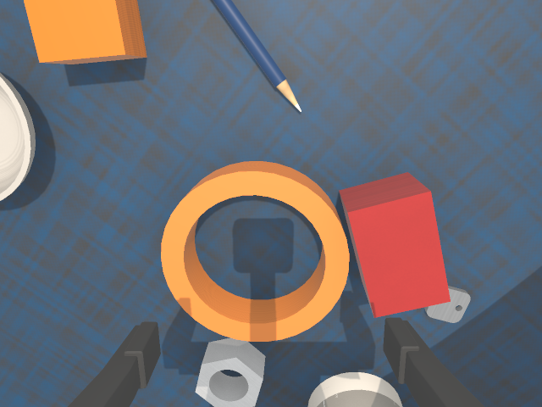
- the spot at (x=503, y=156)–the spot at (x=118, y=216) distance (cm): 21.7
- the pen at (x=256, y=48)–the block at (x=396, y=244) distance (cm): 11.6
- the nut at (x=226, y=385)–the key at (x=450, y=308) distance (cm): 14.9
- the spot at (x=220, y=199)–the spot at (x=324, y=392) distance (cm): 14.8
- the spot at (x=429, y=69)–the spot at (x=252, y=13) distance (cm): 9.2
- the pen at (x=256, y=48)/the nut at (x=226, y=385) farther from lens: nut
